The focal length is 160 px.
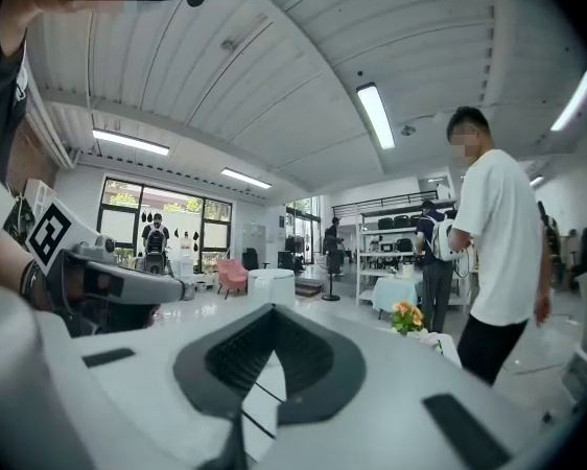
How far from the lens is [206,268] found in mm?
4109

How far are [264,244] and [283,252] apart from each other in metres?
0.774

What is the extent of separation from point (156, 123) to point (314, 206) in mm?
5509

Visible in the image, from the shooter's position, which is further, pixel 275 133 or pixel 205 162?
pixel 205 162

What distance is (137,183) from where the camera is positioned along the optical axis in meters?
2.609

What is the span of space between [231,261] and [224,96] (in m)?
3.593

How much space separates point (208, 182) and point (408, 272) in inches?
186.87

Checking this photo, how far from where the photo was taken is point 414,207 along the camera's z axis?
8.173ft

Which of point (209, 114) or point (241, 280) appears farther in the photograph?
point (241, 280)

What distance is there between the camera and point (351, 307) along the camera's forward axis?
109.00 inches

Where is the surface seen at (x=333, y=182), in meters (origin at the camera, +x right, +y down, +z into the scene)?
(1.047, -1.347, 3.903)

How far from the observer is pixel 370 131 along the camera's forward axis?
6.274 feet

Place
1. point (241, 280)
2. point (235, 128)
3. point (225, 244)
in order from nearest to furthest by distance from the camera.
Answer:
point (235, 128) < point (241, 280) < point (225, 244)

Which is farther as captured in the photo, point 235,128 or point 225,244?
point 225,244

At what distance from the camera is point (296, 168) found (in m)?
3.284

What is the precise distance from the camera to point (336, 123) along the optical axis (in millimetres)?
1941

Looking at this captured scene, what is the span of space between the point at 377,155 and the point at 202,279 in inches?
185.67

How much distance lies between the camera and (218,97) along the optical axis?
136.3cm

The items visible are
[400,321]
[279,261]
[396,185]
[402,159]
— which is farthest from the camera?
[396,185]

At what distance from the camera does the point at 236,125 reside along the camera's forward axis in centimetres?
189.6

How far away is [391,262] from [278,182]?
3.740 metres

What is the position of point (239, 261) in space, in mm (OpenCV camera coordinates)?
(-1469, 743, 4154)

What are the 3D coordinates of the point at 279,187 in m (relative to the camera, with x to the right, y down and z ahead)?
(-0.389, -1.346, 4.329)
